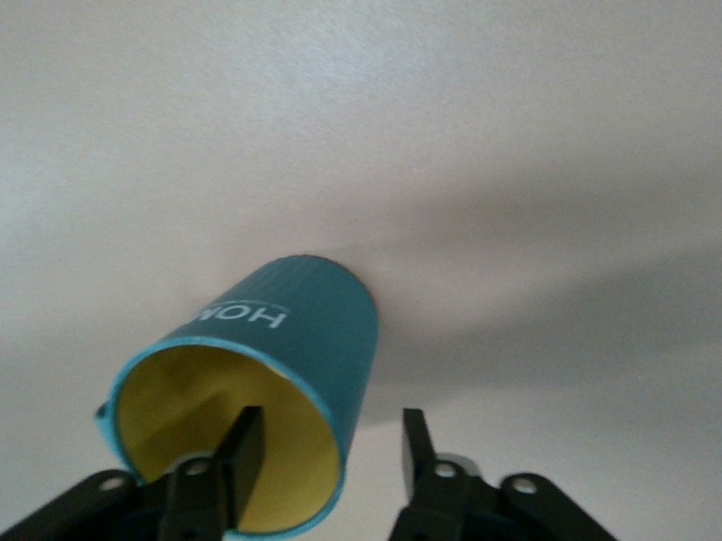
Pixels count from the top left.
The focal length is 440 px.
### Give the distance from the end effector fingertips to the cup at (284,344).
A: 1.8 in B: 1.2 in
A

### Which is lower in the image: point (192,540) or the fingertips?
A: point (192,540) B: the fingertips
A

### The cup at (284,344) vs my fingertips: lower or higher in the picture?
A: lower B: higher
B

